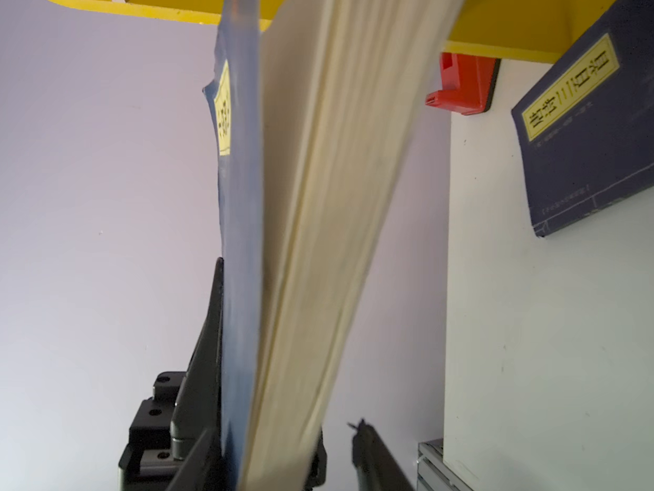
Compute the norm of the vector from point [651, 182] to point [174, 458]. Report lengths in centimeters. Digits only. 32.3
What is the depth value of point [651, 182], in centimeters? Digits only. 25.3
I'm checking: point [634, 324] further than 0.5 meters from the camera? no
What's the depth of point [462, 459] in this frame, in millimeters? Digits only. 435
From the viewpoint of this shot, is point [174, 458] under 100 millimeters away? no
